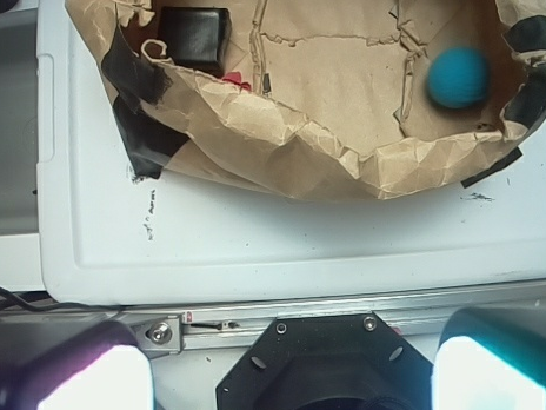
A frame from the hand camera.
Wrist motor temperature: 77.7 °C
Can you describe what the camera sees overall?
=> An open, crumpled brown paper container patched with black tape sits on a white plastic surface. Inside it are a blue ball, a dark boxy object and a small bit of something red. Metal rails and a black bracket run along the bottom of the view, with bright glare at both lower corners.
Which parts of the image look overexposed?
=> The two lower corners are washed out to white, with colored fringes.
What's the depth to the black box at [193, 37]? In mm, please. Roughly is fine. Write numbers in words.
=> Two hundred fifty-two millimetres.
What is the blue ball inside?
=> A brown paper container
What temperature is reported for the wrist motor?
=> 77.7 °C
